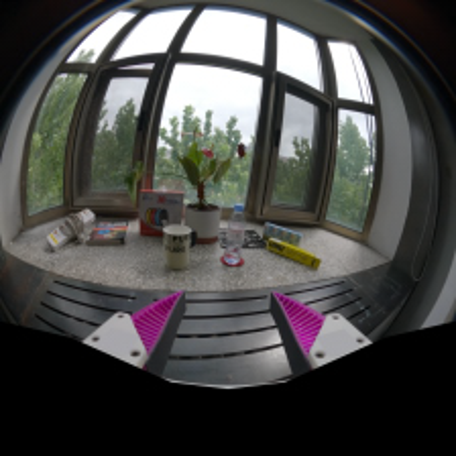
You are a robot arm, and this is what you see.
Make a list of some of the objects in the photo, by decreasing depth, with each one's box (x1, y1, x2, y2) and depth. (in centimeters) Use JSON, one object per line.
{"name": "light blue pack", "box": [263, 222, 301, 246], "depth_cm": 90.1}
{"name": "potted plant", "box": [177, 128, 246, 244], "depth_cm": 80.3}
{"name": "red box", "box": [138, 189, 183, 236], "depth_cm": 75.8}
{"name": "yellow box", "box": [267, 238, 322, 269], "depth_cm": 71.5}
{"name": "book", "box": [86, 222, 128, 246], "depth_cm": 67.7}
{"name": "potted plant", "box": [124, 161, 145, 208], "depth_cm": 65.0}
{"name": "clear plastic bottle", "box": [224, 204, 246, 267], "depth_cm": 59.7}
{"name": "white mug", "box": [163, 224, 197, 269], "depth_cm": 52.7}

